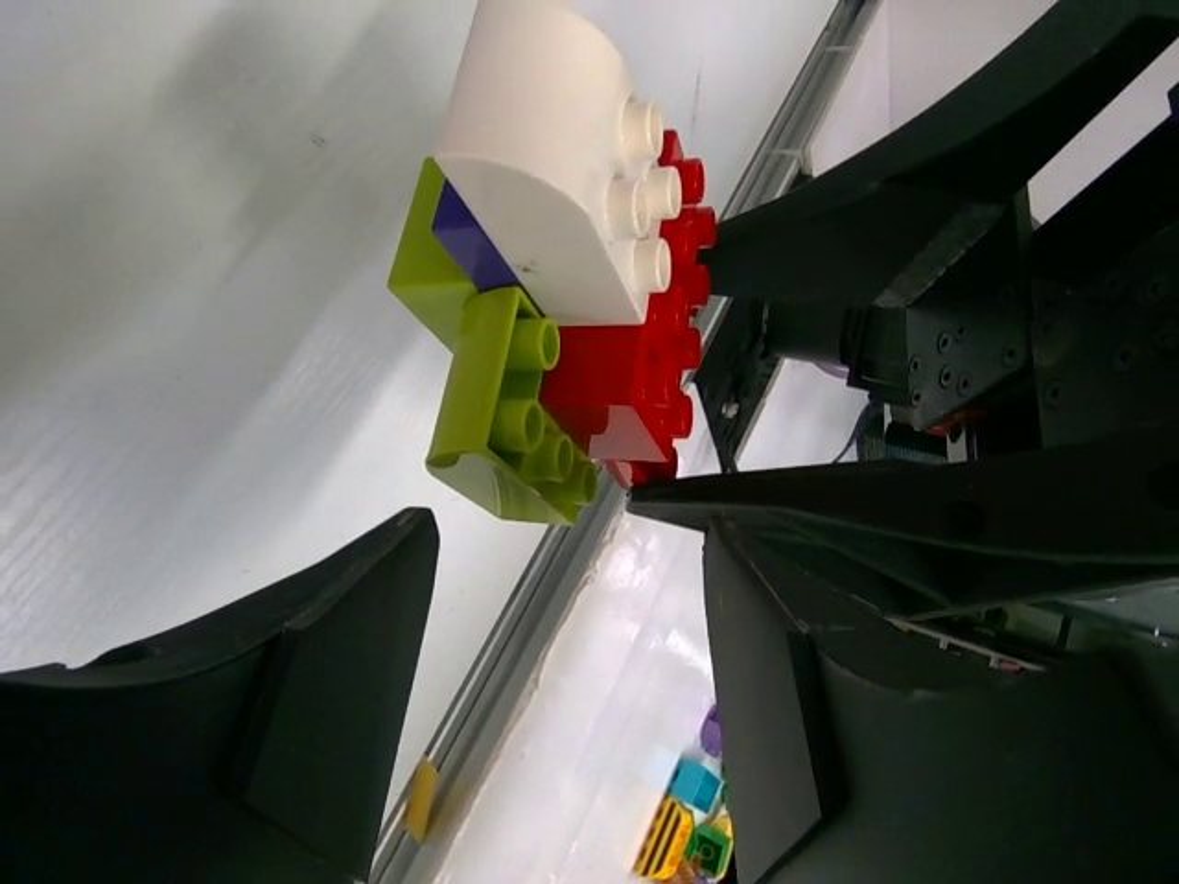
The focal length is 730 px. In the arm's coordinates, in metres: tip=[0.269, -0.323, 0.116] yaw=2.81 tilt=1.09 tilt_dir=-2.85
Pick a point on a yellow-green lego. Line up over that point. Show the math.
Yellow-green lego: at (501, 452)
Where the gripper would land: (536, 522)
Offset right in the picture ≈ -0.017 m
Offset up in the picture ≈ 0.022 m
Picture right, in the arm's axes = (cos(yaw), sin(yaw)) = (cos(2.81), sin(2.81)) = (-0.946, 0.326)
Picture up, in the arm's axes = (-sin(yaw), cos(yaw)) = (-0.326, -0.946)
Move = offset right · picture right + offset up · picture up = -0.017 · (-0.946, 0.326) + 0.022 · (-0.326, -0.946) = (0.009, -0.026) m
New position = tip + move = (0.269, -0.323) + (0.009, -0.026) = (0.278, -0.349) m
Length of the move = √(0.009² + (-0.026)²) = 0.028 m
Lined up before the move (within 0.02 m)? 0.028 ≥ 0.02, so no
